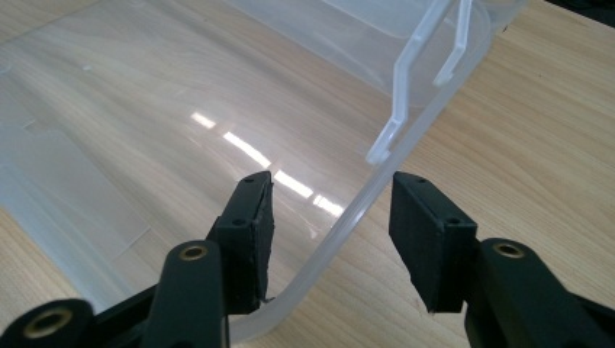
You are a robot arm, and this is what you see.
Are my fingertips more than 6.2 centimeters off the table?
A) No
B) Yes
B
